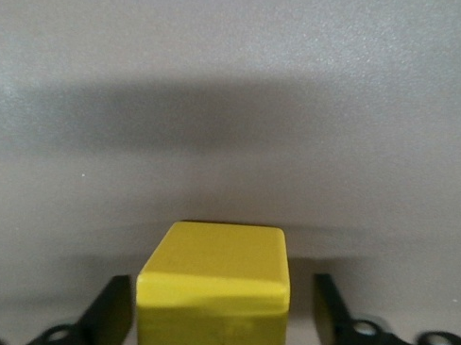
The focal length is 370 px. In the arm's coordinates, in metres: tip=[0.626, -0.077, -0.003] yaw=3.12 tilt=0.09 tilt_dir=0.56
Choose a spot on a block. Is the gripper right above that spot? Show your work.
Block: pixel (215, 305)
Going straight down, the gripper lands at: (222, 288)
Gap right in the picture ≈ 0.002 m
Gap up in the picture ≈ 0.014 m, after correcting for the viewing angle (in raw pixels, the point is below the landing spot)
Picture right, in the arm's axes = (cos(yaw), sin(yaw)) = (cos(3.12), sin(3.12)) = (-1.000, 0.022)
Picture up, in the arm's axes = (-sin(yaw), cos(yaw)) = (-0.022, -1.000)
Move = gap right × picture right + gap up × picture up = 0.002 × (-1.000, 0.022) + 0.014 × (-0.022, -1.000) = (-0.002, -0.014) m
Goal = tip + move = (0.626, -0.077) + (-0.002, -0.014) = (0.624, -0.091) m
Length of the move = √((-0.002)² + (-0.014)²) = 0.014 m
Lined up (within 0.02 m)? 0.014 < 0.02, so yes
